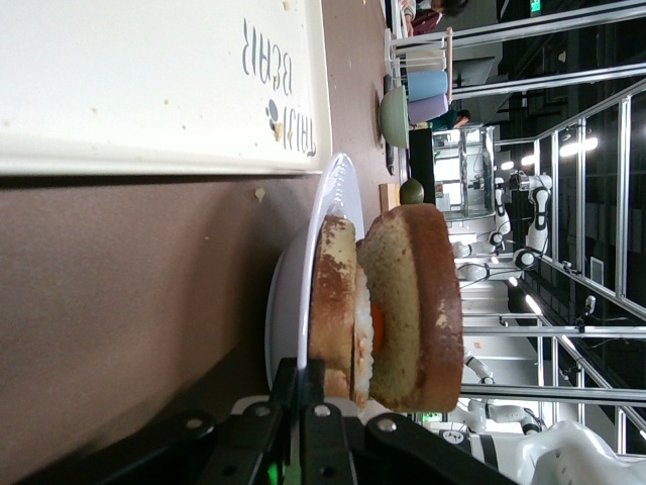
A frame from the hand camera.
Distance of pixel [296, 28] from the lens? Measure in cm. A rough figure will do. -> 30cm
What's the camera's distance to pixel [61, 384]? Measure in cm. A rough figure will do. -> 10cm
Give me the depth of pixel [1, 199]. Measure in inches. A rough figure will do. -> 3in
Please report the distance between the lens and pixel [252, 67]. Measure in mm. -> 219mm
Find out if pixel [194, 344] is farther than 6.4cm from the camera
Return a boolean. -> True
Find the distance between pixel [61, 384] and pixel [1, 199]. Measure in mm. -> 48mm
